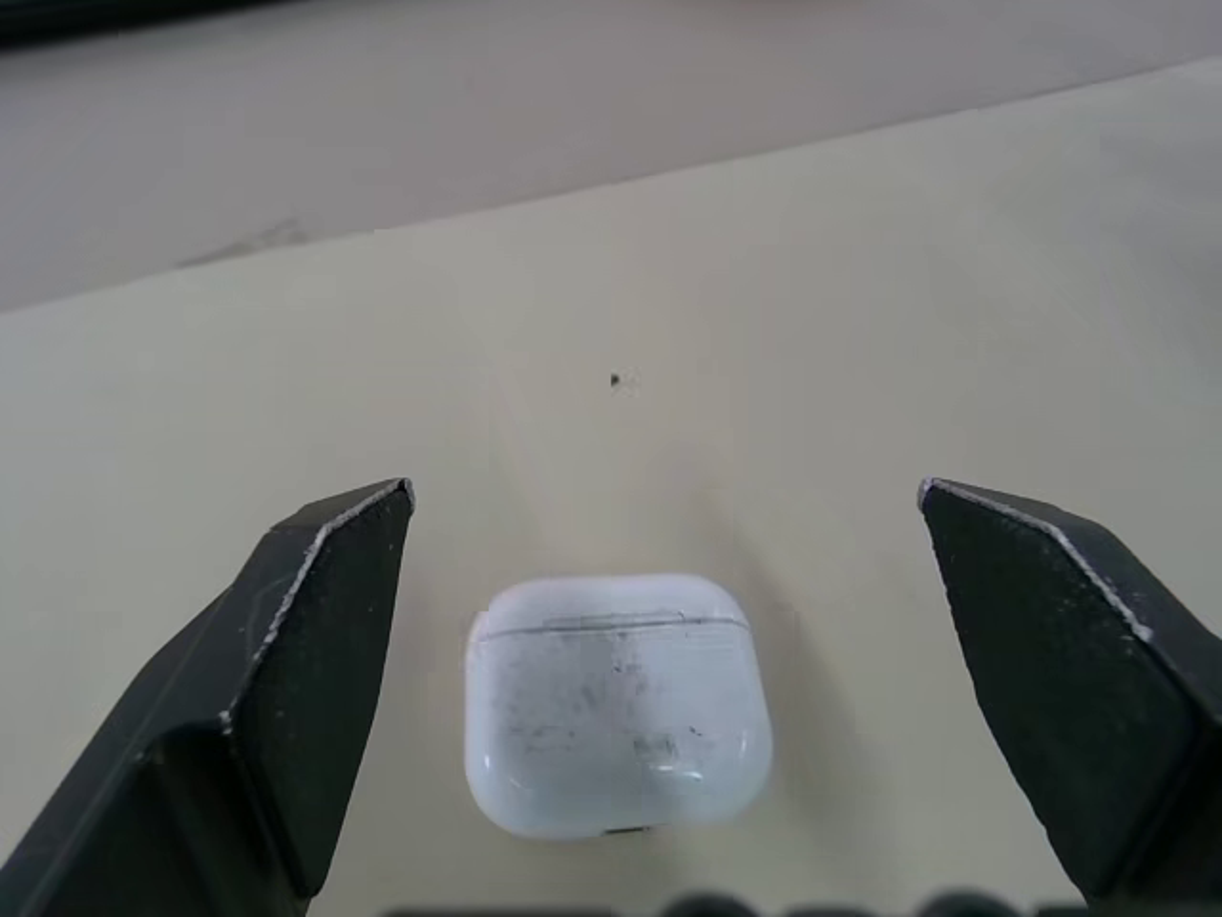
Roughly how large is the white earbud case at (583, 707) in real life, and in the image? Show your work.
Actual size ~ 5.2 cm
Edges: (464, 712), (766, 701)
Apparent size = sqrt((766 - 464)**2 + (712 - 701)**2) = 302 px
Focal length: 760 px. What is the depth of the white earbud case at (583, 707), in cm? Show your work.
Distance = focal length * actual size / apparent size = 760 * 5.2 / 302 = 13.1 cm
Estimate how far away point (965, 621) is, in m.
0.090
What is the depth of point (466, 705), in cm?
12.8
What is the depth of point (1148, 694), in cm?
6.2
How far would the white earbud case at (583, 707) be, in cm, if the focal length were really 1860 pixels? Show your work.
Distance = focal length * actual size / apparent size = 1860 * 5.2 / 302 = 32.0 cm
